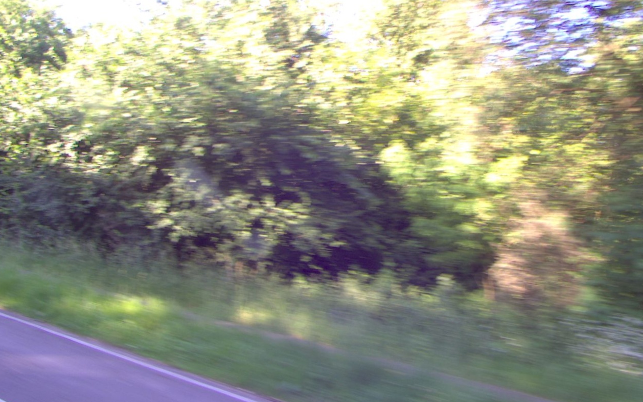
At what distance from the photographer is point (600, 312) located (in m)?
8.59

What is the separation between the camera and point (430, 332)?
30.7 ft

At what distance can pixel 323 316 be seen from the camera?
1016 cm

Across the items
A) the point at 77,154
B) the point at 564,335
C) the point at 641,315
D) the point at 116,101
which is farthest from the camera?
the point at 77,154

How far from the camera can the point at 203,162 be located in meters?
12.8

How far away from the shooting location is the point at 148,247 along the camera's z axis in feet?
47.1

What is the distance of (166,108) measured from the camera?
10486 millimetres

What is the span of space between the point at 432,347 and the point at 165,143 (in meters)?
7.05

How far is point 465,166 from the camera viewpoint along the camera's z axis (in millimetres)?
11894

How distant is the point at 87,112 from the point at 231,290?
5741mm

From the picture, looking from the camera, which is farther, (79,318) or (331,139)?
(331,139)

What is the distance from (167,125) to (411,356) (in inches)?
283

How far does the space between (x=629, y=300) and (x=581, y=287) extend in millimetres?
1477

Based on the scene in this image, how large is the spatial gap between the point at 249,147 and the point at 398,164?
135 inches

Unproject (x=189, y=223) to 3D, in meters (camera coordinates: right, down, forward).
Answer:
(-3.38, 0.57, 12.87)

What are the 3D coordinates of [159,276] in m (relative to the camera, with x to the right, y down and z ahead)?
(-4.03, 1.80, 12.34)

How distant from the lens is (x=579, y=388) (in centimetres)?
712

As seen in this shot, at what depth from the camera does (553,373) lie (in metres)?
7.71

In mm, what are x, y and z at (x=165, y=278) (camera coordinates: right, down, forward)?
(-3845, 1850, 12282)

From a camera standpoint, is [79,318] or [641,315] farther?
[641,315]

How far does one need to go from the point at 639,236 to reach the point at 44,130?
13846mm

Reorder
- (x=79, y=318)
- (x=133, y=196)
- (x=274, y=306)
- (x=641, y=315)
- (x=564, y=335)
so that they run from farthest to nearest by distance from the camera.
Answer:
(x=133, y=196), (x=274, y=306), (x=564, y=335), (x=641, y=315), (x=79, y=318)

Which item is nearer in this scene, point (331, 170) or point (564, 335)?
point (564, 335)
